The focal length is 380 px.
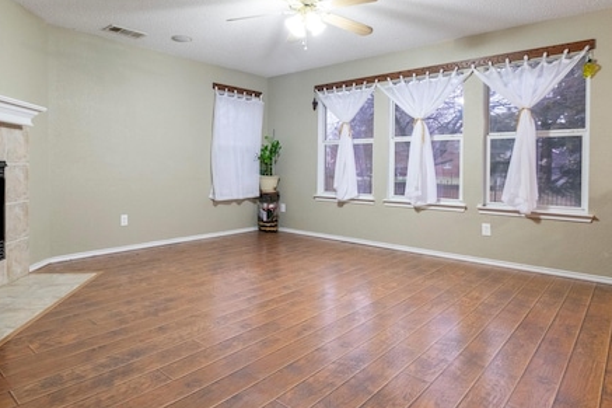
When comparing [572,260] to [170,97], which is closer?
[572,260]

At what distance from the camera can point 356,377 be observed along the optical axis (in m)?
1.98

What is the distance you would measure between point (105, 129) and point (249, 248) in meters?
2.25

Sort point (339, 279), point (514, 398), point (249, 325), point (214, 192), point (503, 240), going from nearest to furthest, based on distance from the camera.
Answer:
point (514, 398)
point (249, 325)
point (339, 279)
point (503, 240)
point (214, 192)

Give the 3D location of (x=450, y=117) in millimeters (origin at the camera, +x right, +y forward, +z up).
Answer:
(1642, 4512, 1031)

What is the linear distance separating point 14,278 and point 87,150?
4.89 feet

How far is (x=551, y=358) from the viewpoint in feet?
7.60

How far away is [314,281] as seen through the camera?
353 cm

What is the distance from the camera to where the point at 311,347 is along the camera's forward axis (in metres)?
2.28

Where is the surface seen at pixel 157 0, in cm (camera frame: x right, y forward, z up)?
(-131, 302, 178)

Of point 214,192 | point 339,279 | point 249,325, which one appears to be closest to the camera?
point 249,325

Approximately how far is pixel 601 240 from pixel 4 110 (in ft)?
17.5

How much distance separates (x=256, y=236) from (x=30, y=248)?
2964mm

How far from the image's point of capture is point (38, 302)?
2.67 meters

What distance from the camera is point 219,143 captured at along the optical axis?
5.30 m

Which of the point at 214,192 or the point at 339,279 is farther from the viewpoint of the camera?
the point at 214,192

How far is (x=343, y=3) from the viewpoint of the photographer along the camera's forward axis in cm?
263

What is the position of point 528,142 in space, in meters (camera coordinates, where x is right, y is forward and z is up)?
(2.17, 3.95, 0.63)

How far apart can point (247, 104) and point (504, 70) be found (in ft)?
11.1

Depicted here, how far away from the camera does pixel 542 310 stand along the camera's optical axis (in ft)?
10.0

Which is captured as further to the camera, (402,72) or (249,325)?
(402,72)

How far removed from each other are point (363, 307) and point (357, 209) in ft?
8.01

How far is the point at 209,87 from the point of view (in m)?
5.13
